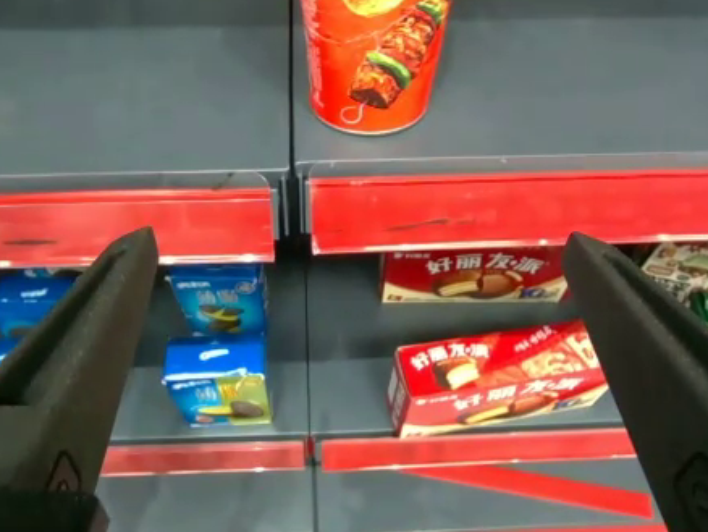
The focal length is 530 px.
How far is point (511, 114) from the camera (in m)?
0.31
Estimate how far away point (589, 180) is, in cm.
28.9
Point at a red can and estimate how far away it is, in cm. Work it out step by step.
Position in the image: (369, 44)
Endpoints: (307, 54), (438, 54)
Apparent size = 438 - 307 = 131 px
True size ≈ 6.7 cm
Depth = focal length * true size / apparent size = 530 * 6.7 / 131 = 27.1 cm
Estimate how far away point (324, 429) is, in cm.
59.2
